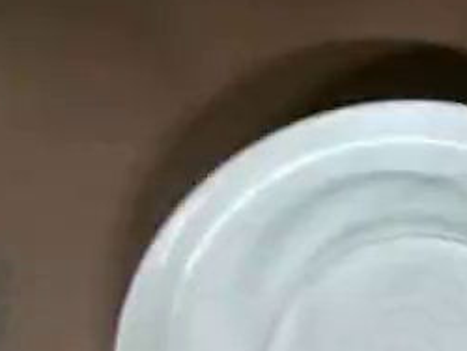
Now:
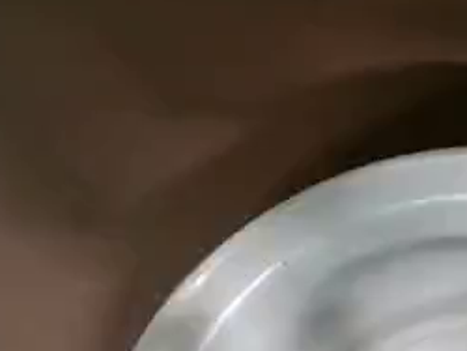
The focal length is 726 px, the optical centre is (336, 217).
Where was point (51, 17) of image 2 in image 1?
[72, 4]
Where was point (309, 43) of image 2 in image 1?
[272, 24]
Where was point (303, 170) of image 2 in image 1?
[269, 122]
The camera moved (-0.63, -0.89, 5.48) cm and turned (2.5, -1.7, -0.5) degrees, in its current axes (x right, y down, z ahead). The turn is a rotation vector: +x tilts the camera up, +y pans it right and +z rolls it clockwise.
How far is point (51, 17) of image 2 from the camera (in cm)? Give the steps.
Same point in image 1: (72, 4)
Lens distortion: small
Corrected for the turn = (72, 4) rotated by (-2.5, 1.7, 0.5) degrees = (101, 38)
Disparity in x = 101 - 51 = 50 px
Pixels from centre = 101 - 336 = -235 px
Depth = (focal length * move right - pixels from centre * move ahead) / disparity = (726 * (-0.63) - (-235) * 5.48) / 50 = (-457.38 - (-1287.8)) / 50 = 830.42 / 50 = 16.6 cm
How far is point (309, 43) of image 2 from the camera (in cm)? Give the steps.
Same point in image 1: (272, 24)
Lens distortion: small
Corrected for the turn = (272, 24) rotated by (-2.5, 1.7, 0.5) degrees = (296, 57)
Disparity in y = 57 - 43 = 14 px
Pixels from centre = 57 - 217 = -160 px
Depth = (focal length * move down - pixels from centre * move ahead) / disparity = (726 * (-0.89) - (-160) * 5.48) / 14 = (-646.14 - (-876.8)) / 14 = 230.66 / 14 = 16.5 cm
